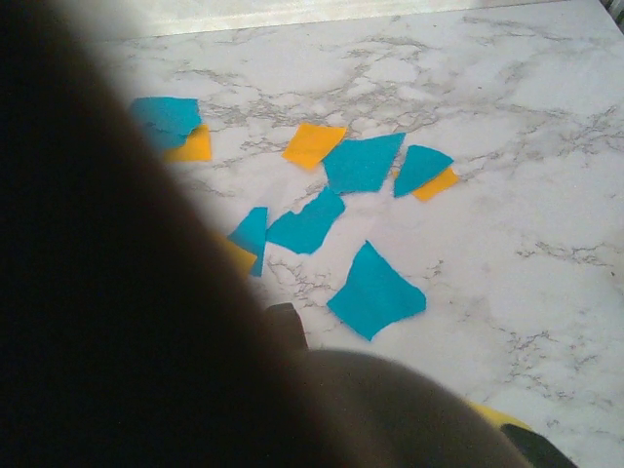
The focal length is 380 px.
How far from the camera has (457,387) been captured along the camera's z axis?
0.275 meters

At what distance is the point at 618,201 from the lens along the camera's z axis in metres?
0.338

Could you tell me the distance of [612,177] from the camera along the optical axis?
350mm

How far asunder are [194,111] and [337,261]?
23.9cm

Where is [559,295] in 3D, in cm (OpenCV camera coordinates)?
(19.6, 4.7, 30.1)

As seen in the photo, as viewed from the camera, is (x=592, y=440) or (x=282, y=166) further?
(x=282, y=166)

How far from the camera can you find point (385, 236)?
0.336 m

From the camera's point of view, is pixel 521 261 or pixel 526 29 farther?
pixel 526 29

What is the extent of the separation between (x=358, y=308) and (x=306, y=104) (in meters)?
0.234

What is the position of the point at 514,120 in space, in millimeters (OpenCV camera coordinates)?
(207, -120, 390)

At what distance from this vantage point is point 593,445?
0.253m

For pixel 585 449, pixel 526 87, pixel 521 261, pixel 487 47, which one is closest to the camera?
pixel 585 449

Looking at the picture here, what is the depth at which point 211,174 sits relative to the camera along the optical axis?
0.380 meters

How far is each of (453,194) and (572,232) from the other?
0.339 feet

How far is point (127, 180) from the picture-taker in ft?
1.245

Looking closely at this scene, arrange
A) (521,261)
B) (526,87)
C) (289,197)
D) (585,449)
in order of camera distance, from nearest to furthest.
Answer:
(585,449) → (521,261) → (289,197) → (526,87)

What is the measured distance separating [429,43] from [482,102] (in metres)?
0.109

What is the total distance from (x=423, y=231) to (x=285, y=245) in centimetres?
12.2

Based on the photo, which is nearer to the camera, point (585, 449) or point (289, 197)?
point (585, 449)

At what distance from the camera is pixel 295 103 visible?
41.9 cm

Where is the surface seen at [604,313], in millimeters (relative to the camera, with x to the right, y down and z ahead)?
(226, 59, 293)

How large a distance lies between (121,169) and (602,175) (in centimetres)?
46.4

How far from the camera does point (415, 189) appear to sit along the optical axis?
35.6 centimetres
